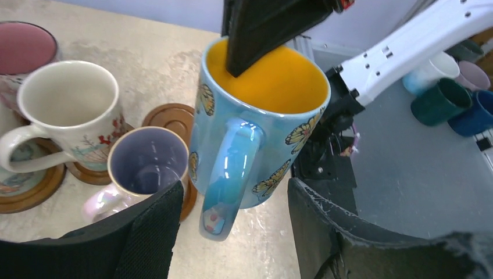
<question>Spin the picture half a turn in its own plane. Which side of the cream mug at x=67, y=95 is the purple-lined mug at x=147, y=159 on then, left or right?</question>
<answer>left</answer>
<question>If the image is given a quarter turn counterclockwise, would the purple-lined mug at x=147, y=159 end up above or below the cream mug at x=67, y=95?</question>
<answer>above</answer>
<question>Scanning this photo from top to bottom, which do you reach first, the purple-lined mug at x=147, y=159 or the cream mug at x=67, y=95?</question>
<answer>the cream mug</answer>
